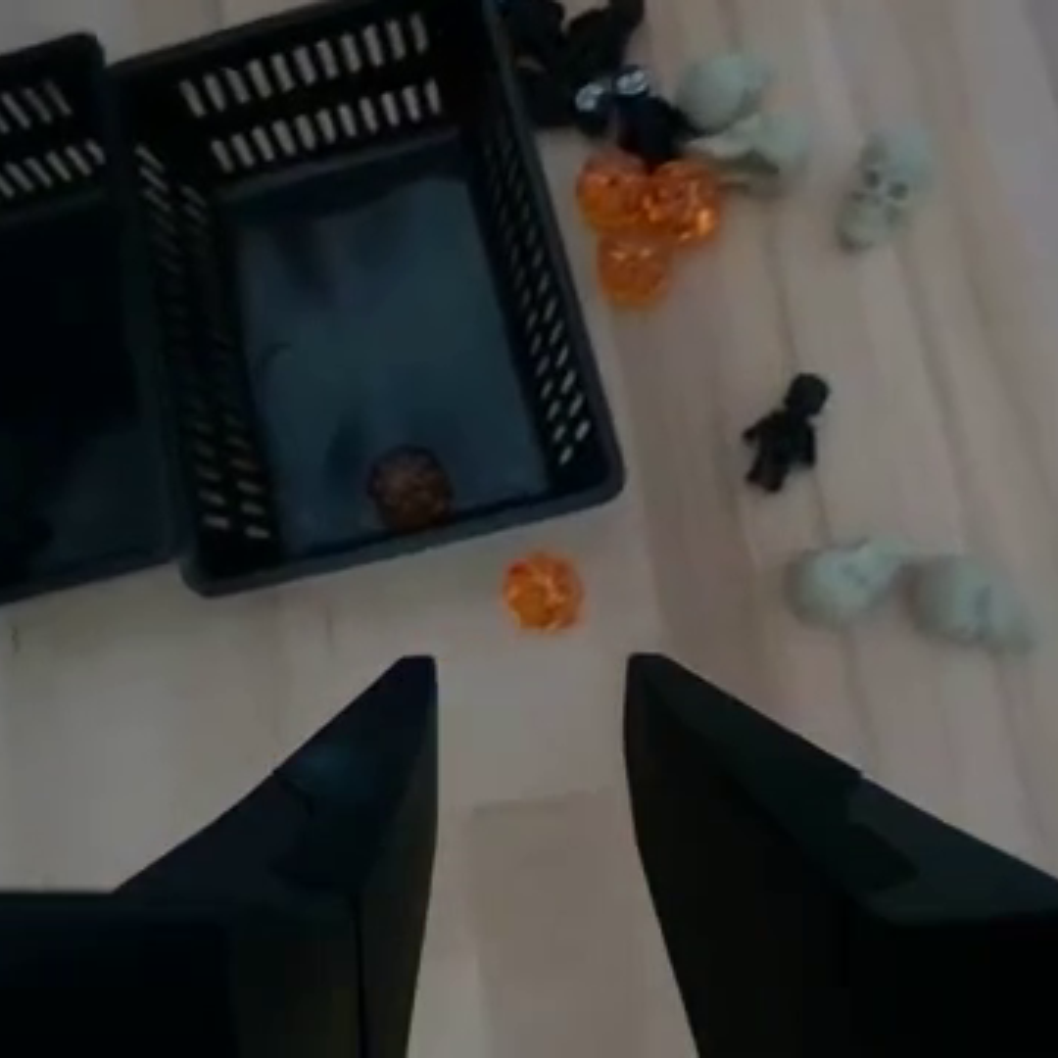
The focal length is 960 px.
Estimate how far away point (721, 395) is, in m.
0.287
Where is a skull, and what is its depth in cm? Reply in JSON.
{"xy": [891, 186], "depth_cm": 28.0}
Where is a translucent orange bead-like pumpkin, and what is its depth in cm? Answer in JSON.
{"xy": [539, 577], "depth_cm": 27.4}
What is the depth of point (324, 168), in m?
0.311
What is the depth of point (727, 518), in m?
0.281
